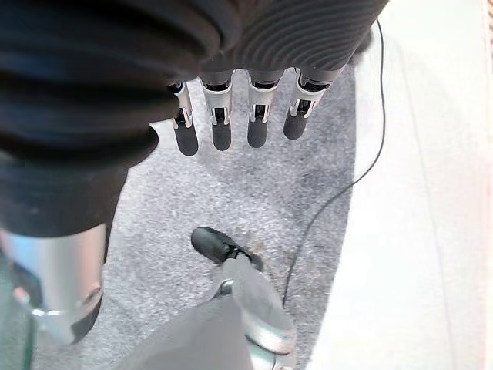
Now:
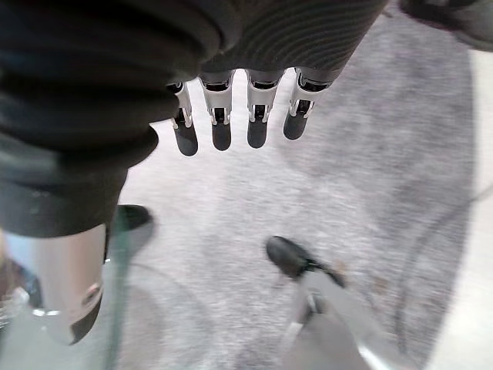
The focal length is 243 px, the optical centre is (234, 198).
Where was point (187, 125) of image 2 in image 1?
on the gripper
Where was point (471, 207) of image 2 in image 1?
[352, 188]
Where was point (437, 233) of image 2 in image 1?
[328, 210]
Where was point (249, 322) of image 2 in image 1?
[178, 314]
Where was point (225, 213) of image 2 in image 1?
[146, 208]
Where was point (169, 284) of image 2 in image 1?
hidden
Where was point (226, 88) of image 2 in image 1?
on the gripper
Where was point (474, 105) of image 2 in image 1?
[353, 107]
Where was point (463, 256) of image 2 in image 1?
[348, 228]
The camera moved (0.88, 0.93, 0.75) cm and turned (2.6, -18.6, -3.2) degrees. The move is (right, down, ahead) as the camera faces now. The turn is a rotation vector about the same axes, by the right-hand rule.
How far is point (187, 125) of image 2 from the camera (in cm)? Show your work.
Match in image 1: it moves with the camera, so can't triangulate
Estimated depth ≈ 16.6 cm
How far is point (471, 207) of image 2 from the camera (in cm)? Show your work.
Match in image 1: (352, 188)
Lens distortion: small
With the camera's turn undone = (352, 188) rotated by (-2.6, 18.6, 3.2) degrees = (473, 209)
Shift in x = 473 - 471 = 2 px, too small to triangulate
Estimated depth ≈ 53.5 cm
